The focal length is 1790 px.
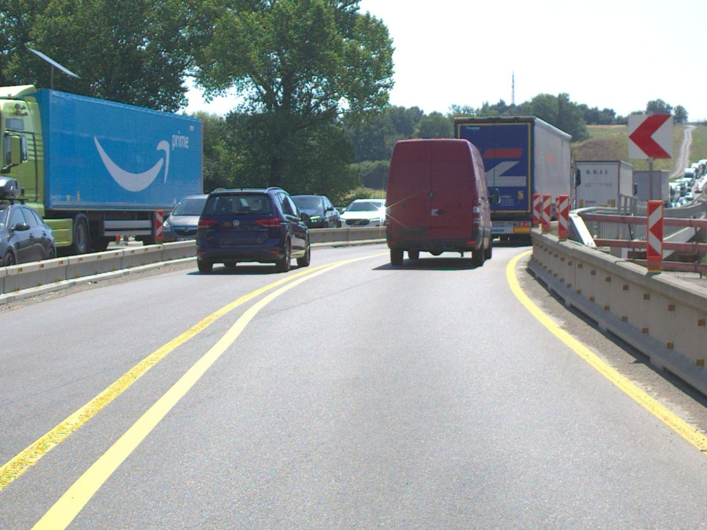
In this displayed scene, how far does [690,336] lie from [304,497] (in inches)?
284

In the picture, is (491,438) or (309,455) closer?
(309,455)

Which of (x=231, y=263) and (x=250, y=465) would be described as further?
(x=231, y=263)

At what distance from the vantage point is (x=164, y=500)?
30.8ft

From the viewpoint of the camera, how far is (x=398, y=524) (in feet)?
29.1

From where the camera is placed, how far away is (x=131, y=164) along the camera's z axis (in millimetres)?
47444

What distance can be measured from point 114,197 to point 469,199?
1314 cm

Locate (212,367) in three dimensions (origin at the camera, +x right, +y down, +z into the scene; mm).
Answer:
(-1287, 935, 16359)

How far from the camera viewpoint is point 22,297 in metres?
24.5

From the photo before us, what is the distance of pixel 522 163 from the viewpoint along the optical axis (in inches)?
2238

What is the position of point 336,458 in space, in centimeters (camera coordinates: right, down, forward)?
(-11, 119, 1106)

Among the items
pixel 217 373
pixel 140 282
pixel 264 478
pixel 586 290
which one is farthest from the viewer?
pixel 140 282

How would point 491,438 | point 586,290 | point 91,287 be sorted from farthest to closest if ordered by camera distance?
1. point 91,287
2. point 586,290
3. point 491,438

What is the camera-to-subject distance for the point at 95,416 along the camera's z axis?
12.7 m

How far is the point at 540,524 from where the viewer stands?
9.01 m

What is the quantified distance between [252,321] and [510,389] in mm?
7330

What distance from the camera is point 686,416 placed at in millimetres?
13340

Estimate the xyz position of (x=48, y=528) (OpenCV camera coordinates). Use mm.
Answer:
(-1452, 1246, 8503)

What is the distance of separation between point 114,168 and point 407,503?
3716cm

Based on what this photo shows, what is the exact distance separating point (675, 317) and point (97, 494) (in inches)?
336

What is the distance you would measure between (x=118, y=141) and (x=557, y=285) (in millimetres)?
19080

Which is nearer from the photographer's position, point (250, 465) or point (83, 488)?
point (83, 488)

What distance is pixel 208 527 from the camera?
8.76 meters
